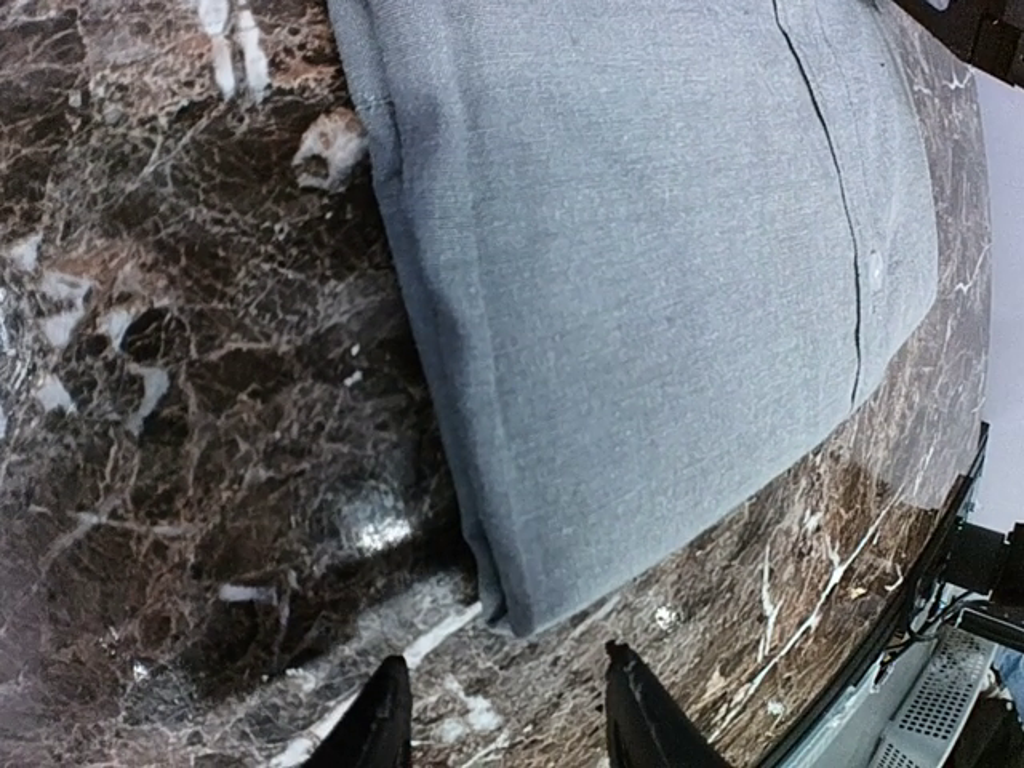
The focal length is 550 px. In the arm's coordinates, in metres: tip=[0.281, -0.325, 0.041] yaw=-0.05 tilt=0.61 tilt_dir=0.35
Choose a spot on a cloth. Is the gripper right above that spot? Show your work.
Cloth: pixel (656, 207)
Where the gripper would land: (446, 613)
Gap right in the picture ~ 0.059 m
Gap up in the picture ~ 0.089 m
Picture right, in the arm's axes = (cos(yaw), sin(yaw)) = (cos(-0.05), sin(-0.05)) = (0.999, -0.050)
Picture up, in the arm's axes = (-sin(yaw), cos(yaw)) = (0.050, 0.999)
Move = gap right * picture right + gap up * picture up = 0.059 * (0.999, -0.050) + 0.089 * (0.050, 0.999) = (0.063, 0.086) m
New position = tip + move = (0.281, -0.325) + (0.063, 0.086) = (0.344, -0.239) m
Length of the move = sqrt(0.063**2 + 0.086**2) = 0.107 m
Lined up (within 0.02 m)? 0.107 >= 0.02, so no
